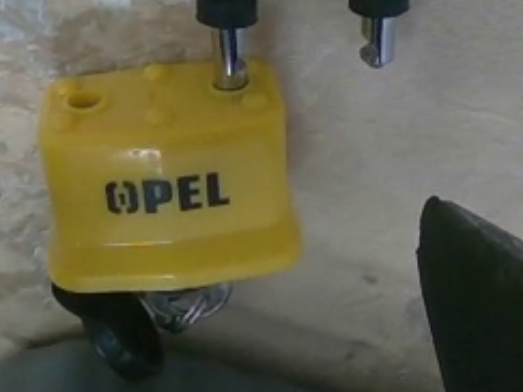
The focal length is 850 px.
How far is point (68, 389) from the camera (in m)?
0.19
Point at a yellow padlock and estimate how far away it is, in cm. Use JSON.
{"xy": [168, 175], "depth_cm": 15.2}
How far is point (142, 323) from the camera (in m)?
0.19
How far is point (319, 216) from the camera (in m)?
0.20
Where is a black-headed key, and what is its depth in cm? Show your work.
Location: (127, 337)
Edges: (88, 341), (141, 302)
Span in the image = √((141 - 88)² + (341 - 302)²) = 66 px
Physical span ≈ 1.5 cm
Distance from the camera = focal length × physical span / span in the image = 850 × 1.5 / 66 = 19.3 cm
